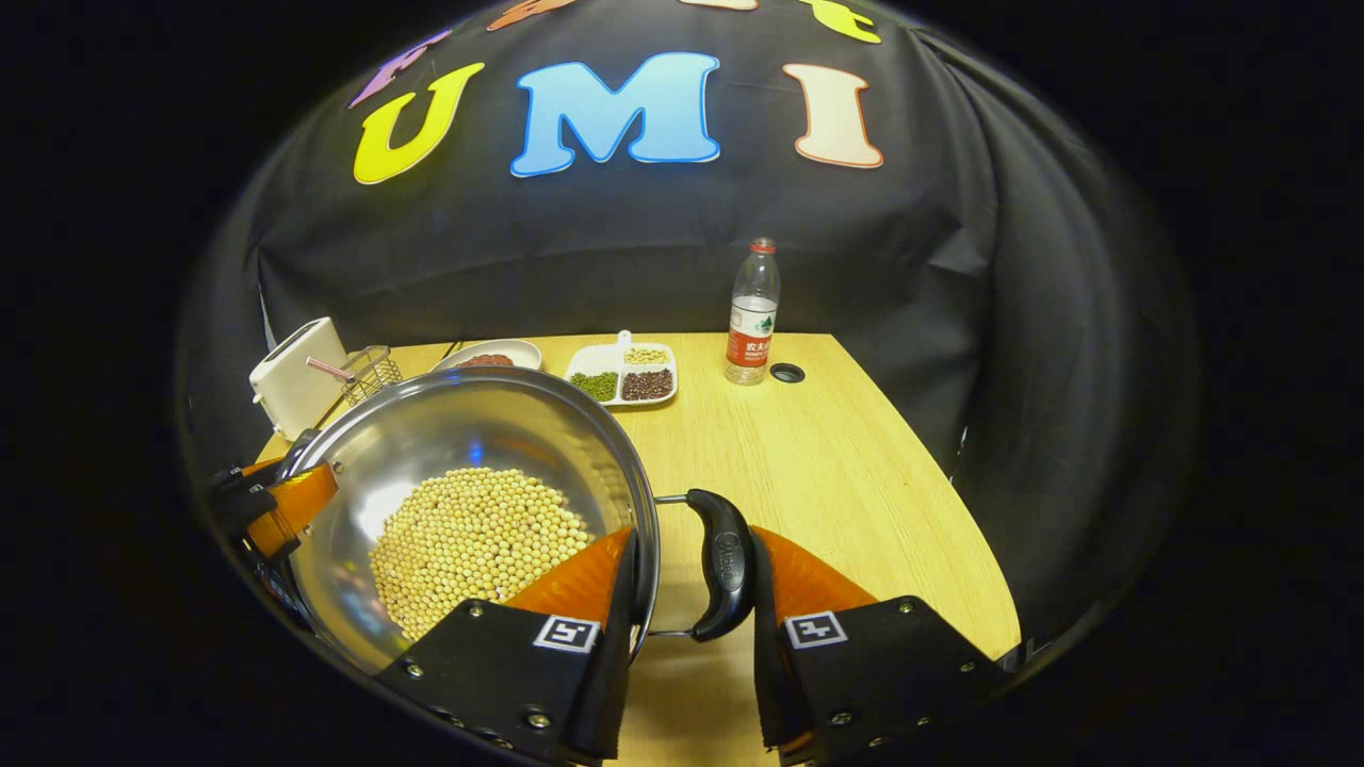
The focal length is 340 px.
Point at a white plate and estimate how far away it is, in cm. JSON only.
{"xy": [599, 358], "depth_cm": 52.8}
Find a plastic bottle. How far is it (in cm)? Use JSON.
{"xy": [754, 280], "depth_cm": 40.6}
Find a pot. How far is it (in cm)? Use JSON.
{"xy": [494, 417], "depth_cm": 22.0}
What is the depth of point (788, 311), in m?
0.61
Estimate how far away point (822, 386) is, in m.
0.49
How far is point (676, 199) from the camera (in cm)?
48.4
